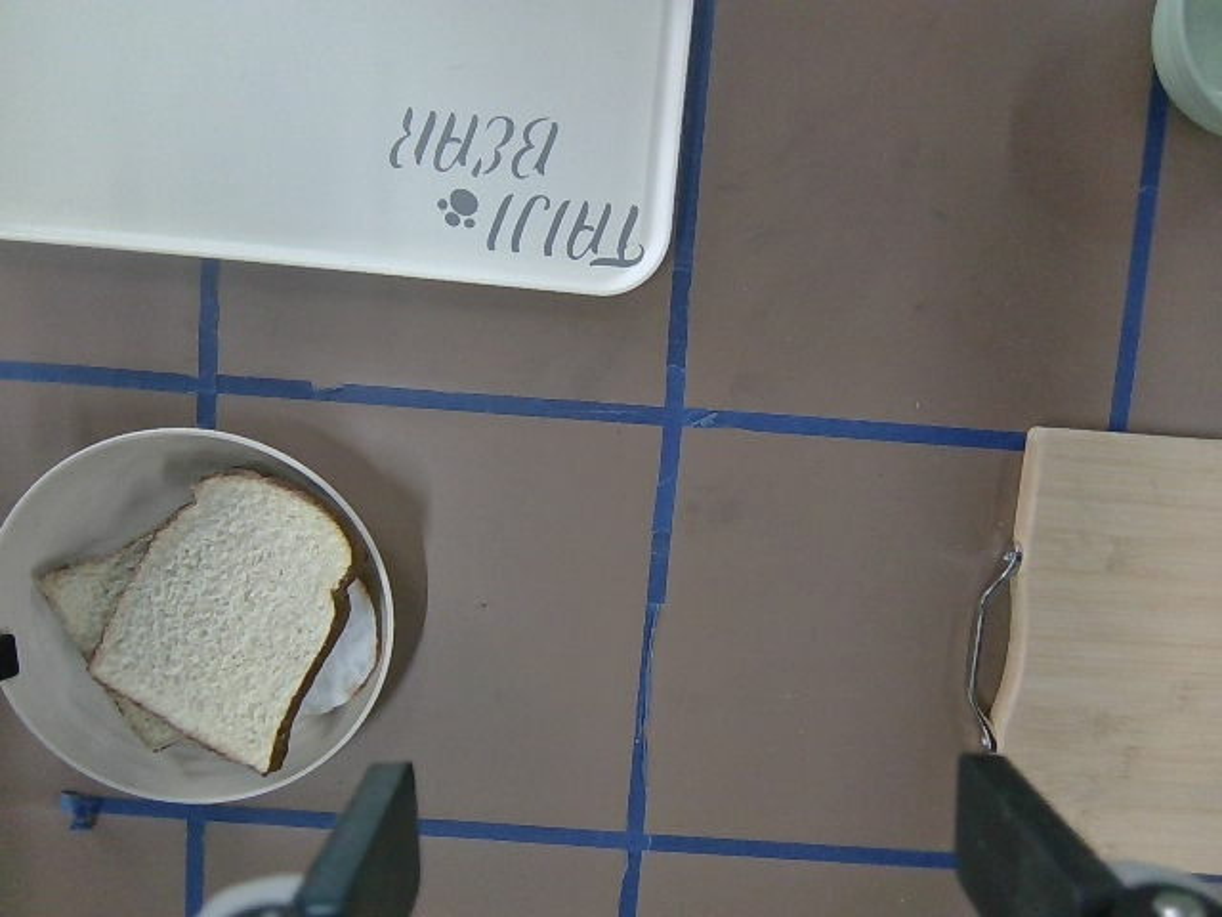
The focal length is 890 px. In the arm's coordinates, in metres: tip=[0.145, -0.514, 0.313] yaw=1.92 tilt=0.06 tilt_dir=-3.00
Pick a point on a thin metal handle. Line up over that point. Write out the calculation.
Thin metal handle: pixel (1012, 558)
Going straight down, the gripper lands at: (632, 535)
Gap right in the image ~ 0.201 m
Gap up in the image ~ -0.015 m
Image right, in the arm's axes = (cos(yaw), sin(yaw)) = (cos(1.92), sin(1.92)) = (-0.342, 0.940)
Image up, in the arm's axes = (-sin(yaw), cos(yaw)) = (-0.940, -0.342)
Move = gap right * image right + gap up * image up = 0.201 * (-0.342, 0.940) + (-0.015) * (-0.940, -0.342) = (-0.055, 0.194) m
Goal = tip + move = (0.145, -0.514) + (-0.055, 0.194) = (0.090, -0.320) m
Length of the move = sqrt((-0.055)**2 + 0.194**2) = 0.202 m
Lined up before moving (within 0.02 m)? 0.202 >= 0.02, so no
